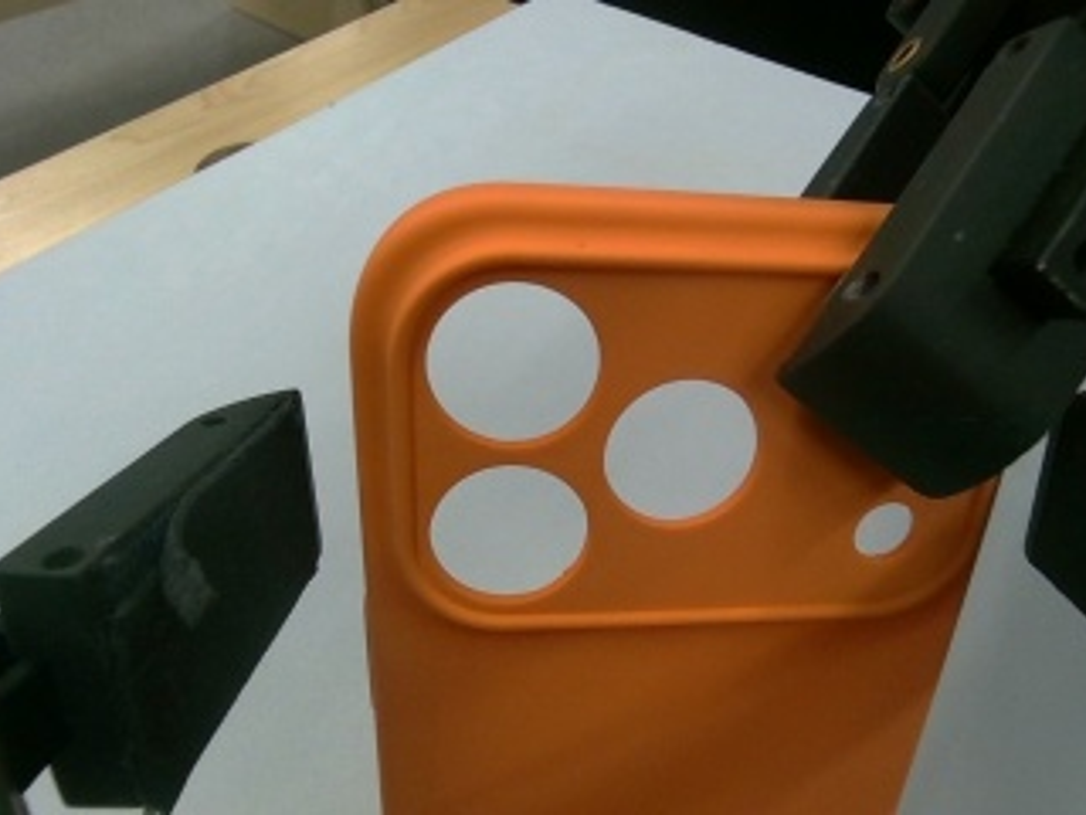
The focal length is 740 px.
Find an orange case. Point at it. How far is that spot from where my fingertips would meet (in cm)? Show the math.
Where the fingertips would meet: at (656, 456), depth ≈ 11.4 cm
Orange case: at (707, 680), depth ≈ 9.1 cm
Ahead = object depth - fingertip depth = 9.1 - 11.4 = -2.3 cm
Right of the fingertips ≈ 0.4 cm
Down from the fingertips ≈ 2.6 cm
Distance = √(ahead² + right² + down²) = √((-2.3)² + 0.4² + 2.6²) = 3.5 cm
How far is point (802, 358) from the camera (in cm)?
6.9
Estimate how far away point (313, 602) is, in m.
0.213
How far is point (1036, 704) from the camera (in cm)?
20.3
